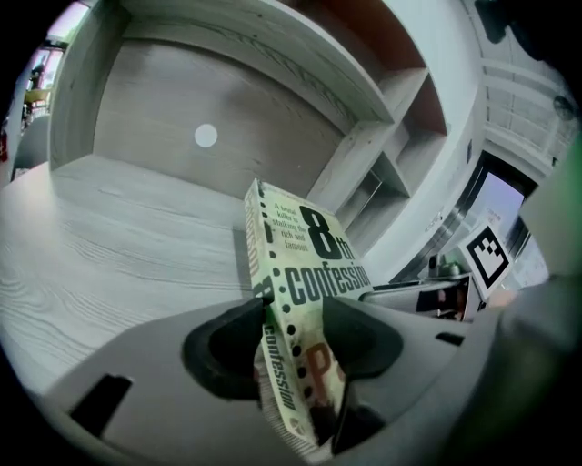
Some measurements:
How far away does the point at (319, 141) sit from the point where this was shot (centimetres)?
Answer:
30.1 centimetres
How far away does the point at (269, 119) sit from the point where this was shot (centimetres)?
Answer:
24.2 centimetres
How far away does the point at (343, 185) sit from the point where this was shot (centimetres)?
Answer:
28.5 centimetres
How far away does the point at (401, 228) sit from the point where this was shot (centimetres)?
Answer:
79.6 centimetres
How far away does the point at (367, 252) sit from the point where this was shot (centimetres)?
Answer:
45.7 centimetres
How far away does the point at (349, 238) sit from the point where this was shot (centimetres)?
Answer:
52.2 centimetres
